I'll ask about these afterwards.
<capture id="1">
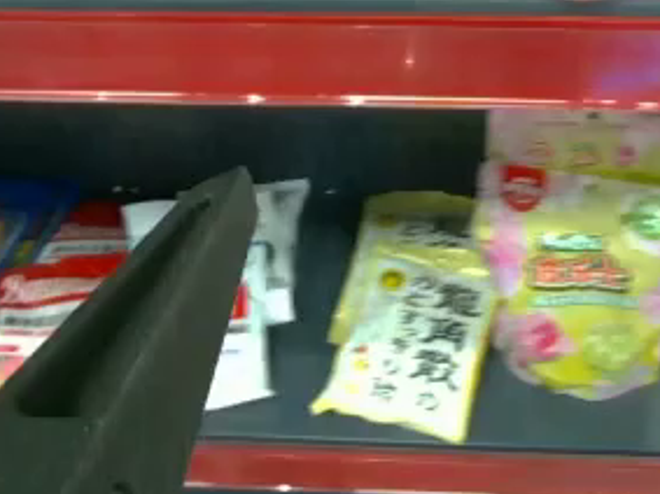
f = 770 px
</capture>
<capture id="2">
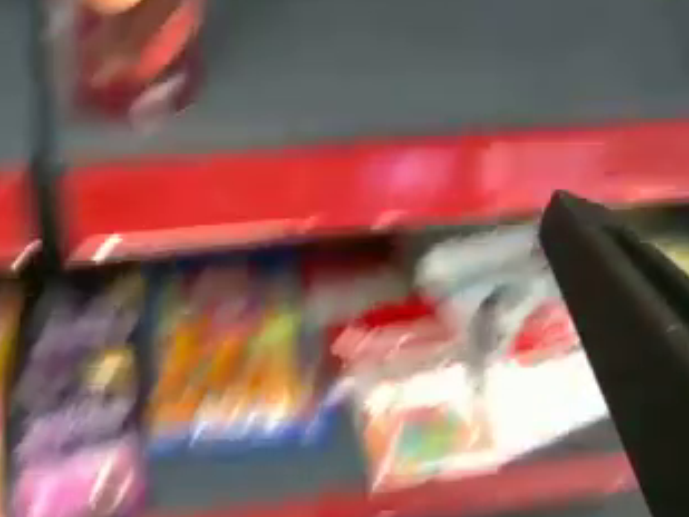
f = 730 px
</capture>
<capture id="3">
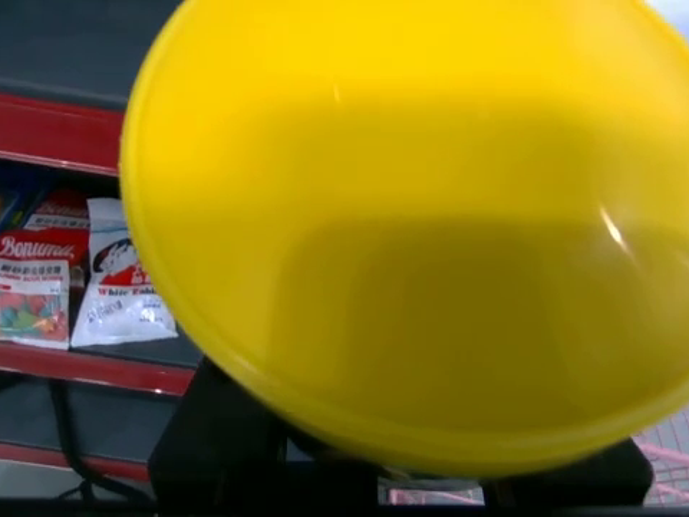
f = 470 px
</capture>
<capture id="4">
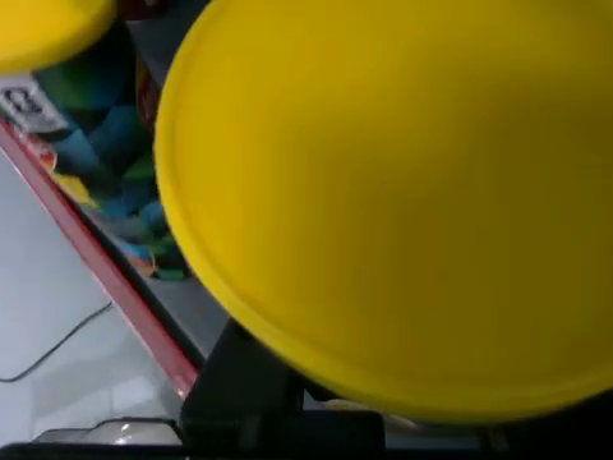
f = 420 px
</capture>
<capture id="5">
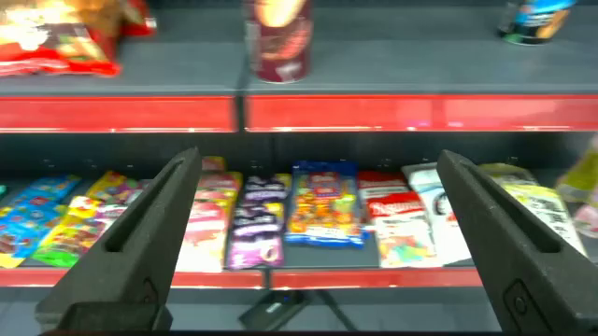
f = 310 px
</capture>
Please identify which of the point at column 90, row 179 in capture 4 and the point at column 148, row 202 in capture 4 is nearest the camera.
the point at column 90, row 179 in capture 4

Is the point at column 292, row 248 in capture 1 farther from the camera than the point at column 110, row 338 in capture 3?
yes

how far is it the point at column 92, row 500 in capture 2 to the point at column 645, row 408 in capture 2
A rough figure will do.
583 millimetres

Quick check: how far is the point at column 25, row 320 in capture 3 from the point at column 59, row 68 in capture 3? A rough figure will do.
449 millimetres

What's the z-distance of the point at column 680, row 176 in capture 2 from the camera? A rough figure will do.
393 millimetres

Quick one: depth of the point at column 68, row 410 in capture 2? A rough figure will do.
642 millimetres

